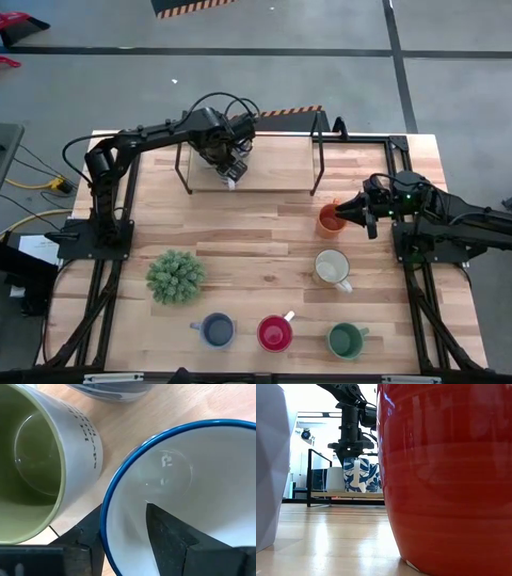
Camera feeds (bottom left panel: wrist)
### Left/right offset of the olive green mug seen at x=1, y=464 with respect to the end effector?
Left 111 mm.

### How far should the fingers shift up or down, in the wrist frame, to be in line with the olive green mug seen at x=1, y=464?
Up 18 mm.

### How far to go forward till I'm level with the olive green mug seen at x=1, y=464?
52 mm.

